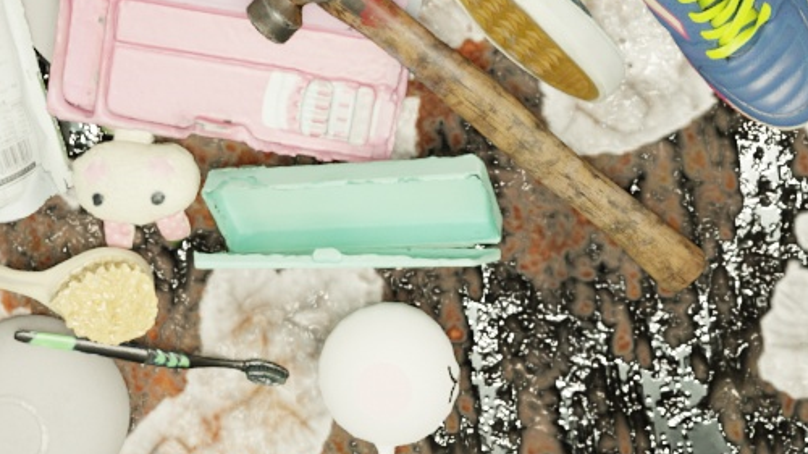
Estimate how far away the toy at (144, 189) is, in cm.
99.9
